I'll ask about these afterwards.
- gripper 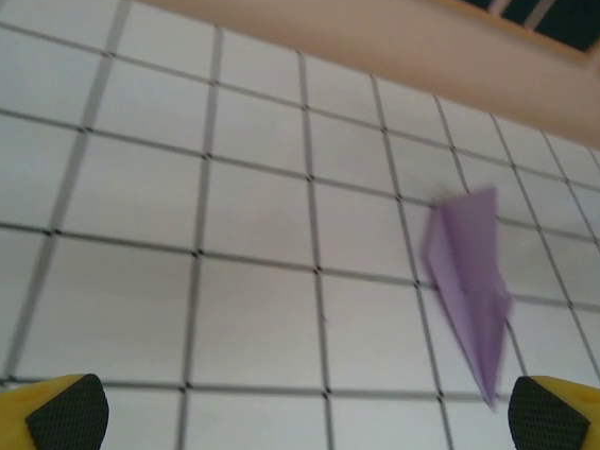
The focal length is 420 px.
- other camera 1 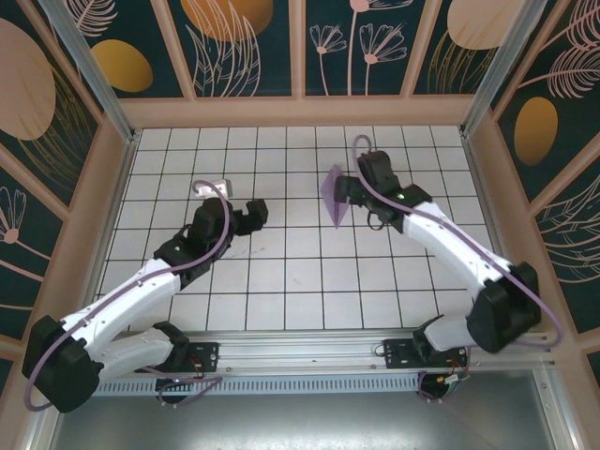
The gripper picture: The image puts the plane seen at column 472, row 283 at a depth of 40 cm.
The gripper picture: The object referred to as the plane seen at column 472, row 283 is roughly 19 cm long.
